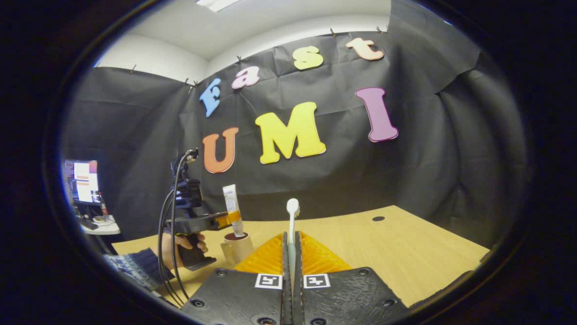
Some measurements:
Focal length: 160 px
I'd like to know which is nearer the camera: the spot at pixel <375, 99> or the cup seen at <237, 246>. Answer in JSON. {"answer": "cup seen at <237, 246>"}
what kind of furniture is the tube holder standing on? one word Table
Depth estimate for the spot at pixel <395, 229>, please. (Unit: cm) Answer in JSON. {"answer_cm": 39.1}
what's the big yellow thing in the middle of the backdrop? A letter M
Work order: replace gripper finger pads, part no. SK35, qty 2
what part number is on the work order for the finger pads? The part number is SK35.
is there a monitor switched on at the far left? Yes, the screen at the far left is lit up.
